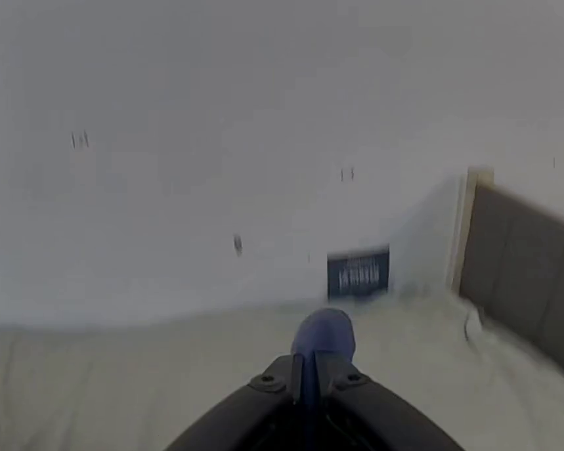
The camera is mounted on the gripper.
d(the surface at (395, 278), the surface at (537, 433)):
59 cm
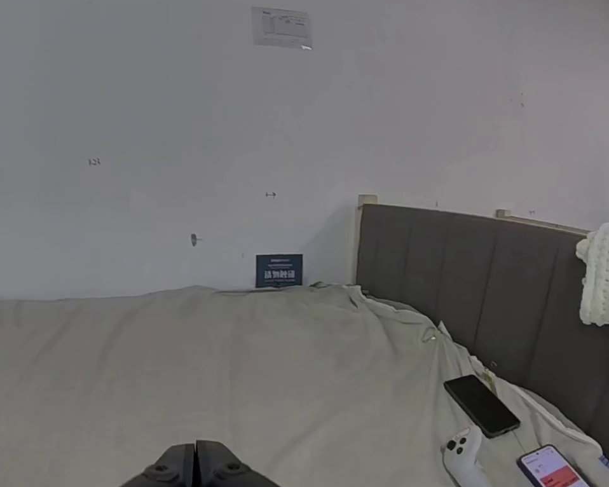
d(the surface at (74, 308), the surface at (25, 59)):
91 cm
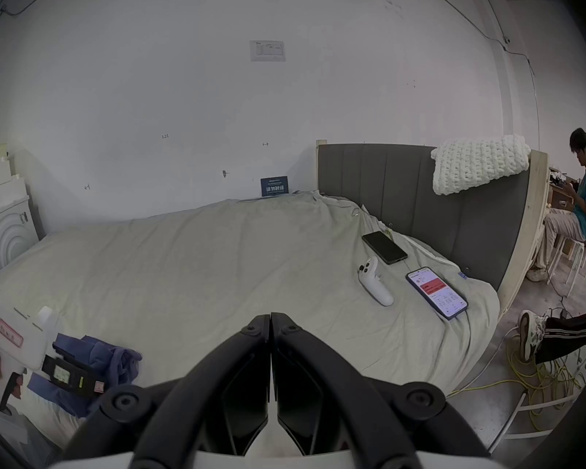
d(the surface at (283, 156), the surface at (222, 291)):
102 cm
